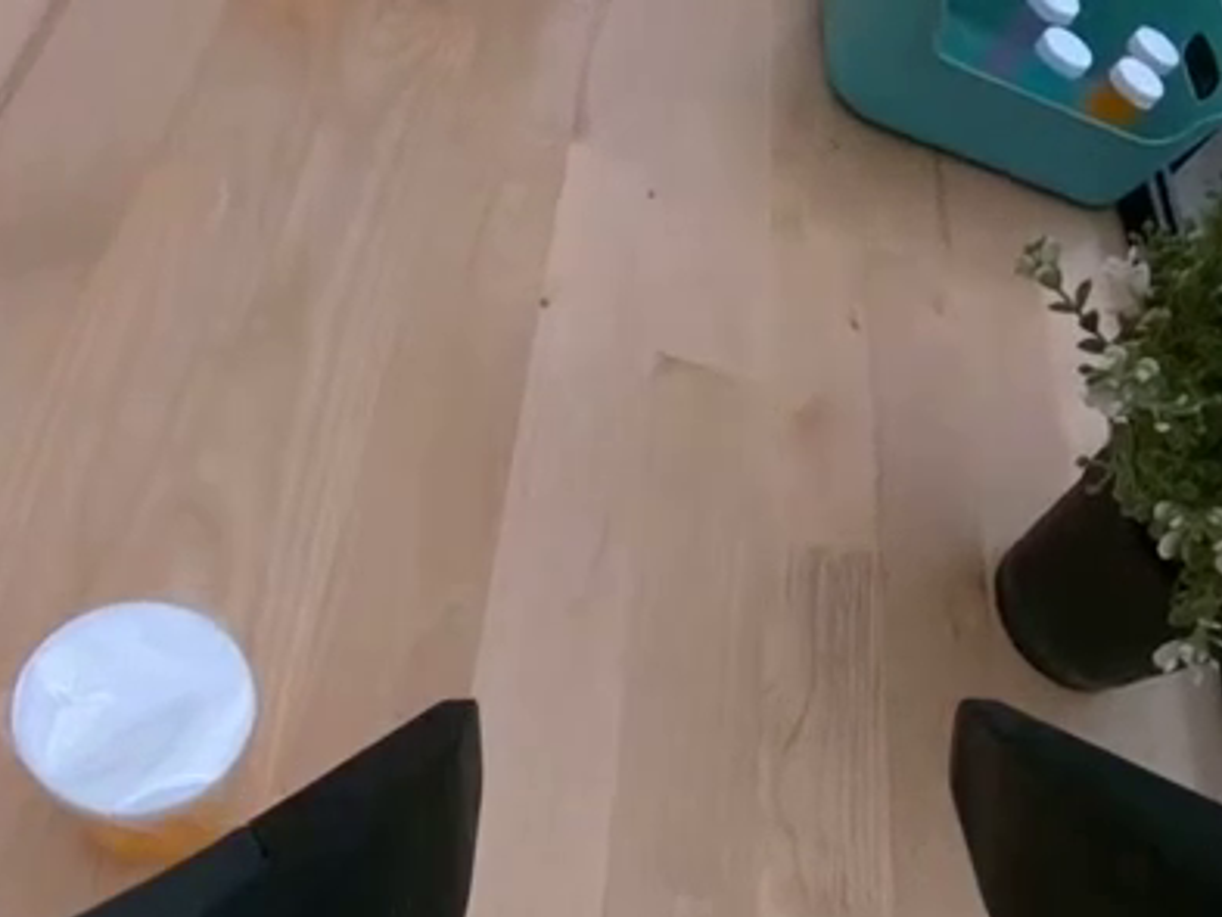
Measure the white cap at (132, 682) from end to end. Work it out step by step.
Physical size: about 4.4 cm
Edge pixels: (132, 604), (132, 819)
Apparent size = 819 - 604 = 215 px
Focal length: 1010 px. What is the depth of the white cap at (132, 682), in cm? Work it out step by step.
Distance from the camera = focal length * physical size / apparent size = 1010 * 4.4 / 215 = 20.7 cm
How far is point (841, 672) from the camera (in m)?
0.343
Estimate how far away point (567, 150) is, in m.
0.413
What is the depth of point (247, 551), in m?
0.290
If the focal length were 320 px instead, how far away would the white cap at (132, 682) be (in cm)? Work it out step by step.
Distance from the camera = focal length * physical size / apparent size = 320 * 4.4 / 215 = 6.5 cm
